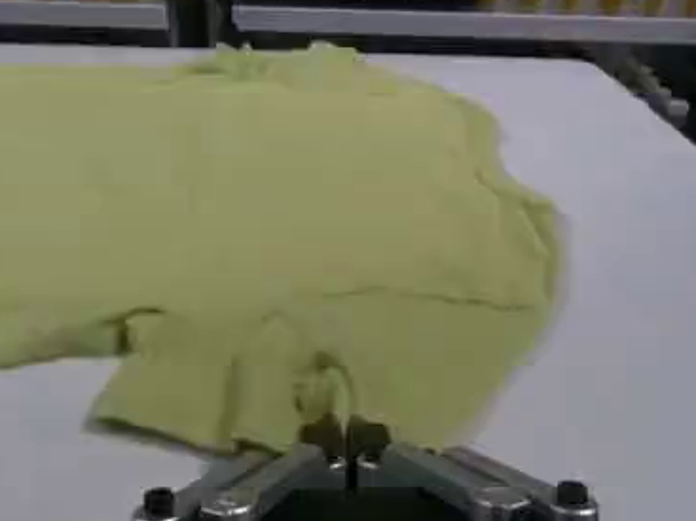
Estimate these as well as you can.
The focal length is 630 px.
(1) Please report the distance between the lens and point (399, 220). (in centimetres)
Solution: The depth is 39.1 centimetres.
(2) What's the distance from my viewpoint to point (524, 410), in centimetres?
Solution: Looks like 26.4 centimetres.
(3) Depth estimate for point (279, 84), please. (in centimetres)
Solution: It's about 58.6 centimetres away.
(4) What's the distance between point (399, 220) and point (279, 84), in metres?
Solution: It's about 0.257 metres.
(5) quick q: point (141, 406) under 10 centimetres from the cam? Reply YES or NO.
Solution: NO.
